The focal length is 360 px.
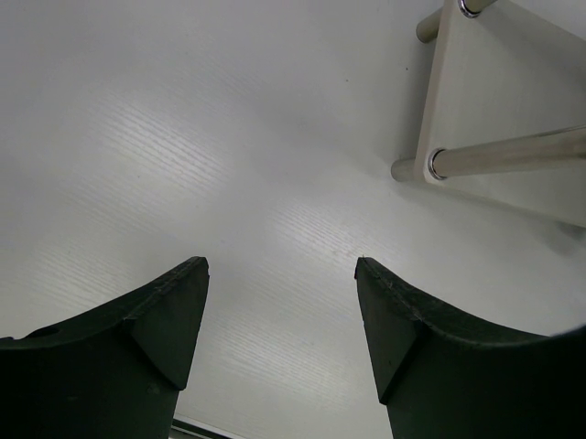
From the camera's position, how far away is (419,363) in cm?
7.4

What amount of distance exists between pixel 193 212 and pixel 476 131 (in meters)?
0.285

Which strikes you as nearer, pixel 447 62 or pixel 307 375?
pixel 447 62

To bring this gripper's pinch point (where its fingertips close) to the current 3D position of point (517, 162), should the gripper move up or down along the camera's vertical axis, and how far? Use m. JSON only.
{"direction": "up", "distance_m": 0.062}

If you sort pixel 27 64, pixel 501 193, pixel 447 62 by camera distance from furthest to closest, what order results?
1. pixel 501 193
2. pixel 447 62
3. pixel 27 64

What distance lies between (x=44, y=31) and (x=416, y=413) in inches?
14.41

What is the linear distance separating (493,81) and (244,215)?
0.922 ft

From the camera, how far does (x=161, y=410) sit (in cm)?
9.8

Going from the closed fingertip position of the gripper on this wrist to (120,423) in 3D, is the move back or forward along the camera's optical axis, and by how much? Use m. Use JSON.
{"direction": "back", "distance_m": 0.071}

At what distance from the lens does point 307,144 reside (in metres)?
0.362

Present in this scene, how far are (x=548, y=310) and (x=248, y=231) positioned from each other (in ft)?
1.415

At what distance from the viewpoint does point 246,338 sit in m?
0.353

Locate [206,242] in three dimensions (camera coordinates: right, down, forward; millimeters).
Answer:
(-83, 17, 335)

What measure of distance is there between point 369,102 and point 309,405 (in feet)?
1.080

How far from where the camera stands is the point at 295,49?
0.353m

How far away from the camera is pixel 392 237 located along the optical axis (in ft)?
1.314

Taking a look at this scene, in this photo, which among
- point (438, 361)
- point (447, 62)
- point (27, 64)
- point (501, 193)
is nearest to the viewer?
point (438, 361)

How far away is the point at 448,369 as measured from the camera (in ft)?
0.198

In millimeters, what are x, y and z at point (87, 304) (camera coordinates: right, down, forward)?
(-179, 68, 306)

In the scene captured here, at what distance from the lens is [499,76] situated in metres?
0.356

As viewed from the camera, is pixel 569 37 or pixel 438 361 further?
pixel 569 37

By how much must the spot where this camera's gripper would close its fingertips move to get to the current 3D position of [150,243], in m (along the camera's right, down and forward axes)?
(-0.124, 0.001, 0.170)

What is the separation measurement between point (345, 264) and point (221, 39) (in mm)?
253

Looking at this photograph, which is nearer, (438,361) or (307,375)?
(438,361)

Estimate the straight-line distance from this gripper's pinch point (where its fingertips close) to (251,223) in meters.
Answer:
0.203

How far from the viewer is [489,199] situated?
0.367 meters

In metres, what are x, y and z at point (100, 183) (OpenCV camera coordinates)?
(-0.167, -0.035, 0.304)
